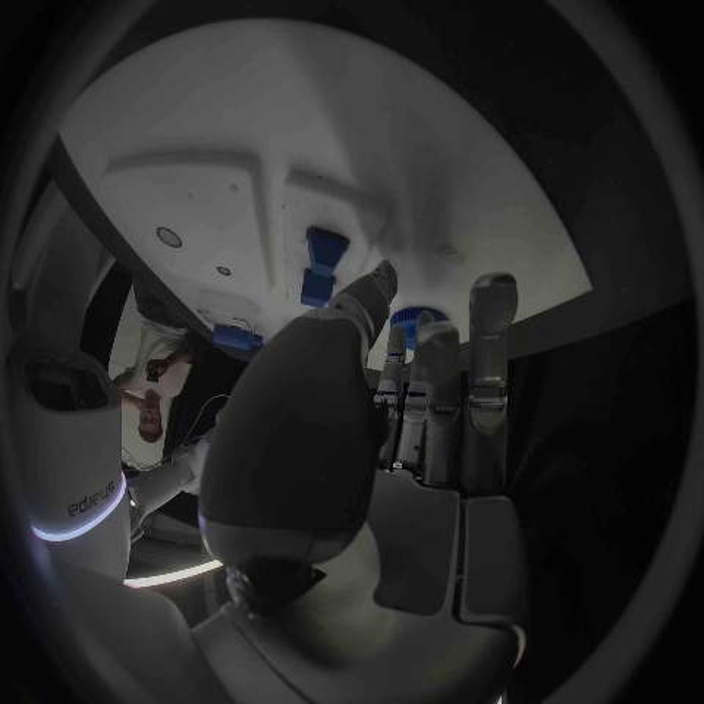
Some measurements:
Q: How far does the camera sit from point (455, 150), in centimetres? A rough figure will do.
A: 6 centimetres
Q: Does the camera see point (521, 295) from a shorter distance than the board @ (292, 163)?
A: no
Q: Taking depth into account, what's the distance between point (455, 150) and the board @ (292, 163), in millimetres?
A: 74 millimetres
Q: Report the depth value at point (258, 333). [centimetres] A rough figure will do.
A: 32 centimetres
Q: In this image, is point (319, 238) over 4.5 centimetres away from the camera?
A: yes
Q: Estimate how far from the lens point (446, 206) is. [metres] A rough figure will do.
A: 0.09 metres
